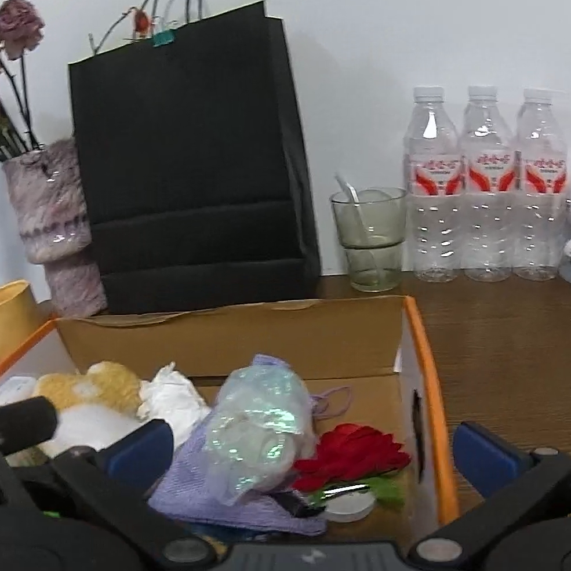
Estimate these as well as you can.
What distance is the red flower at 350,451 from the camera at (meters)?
Around 0.213 m.

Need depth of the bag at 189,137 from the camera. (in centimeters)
Around 39.3 cm.

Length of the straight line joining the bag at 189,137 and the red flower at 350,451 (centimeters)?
Around 34.1 cm.

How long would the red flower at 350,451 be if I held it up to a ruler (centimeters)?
Around 5.4 cm.

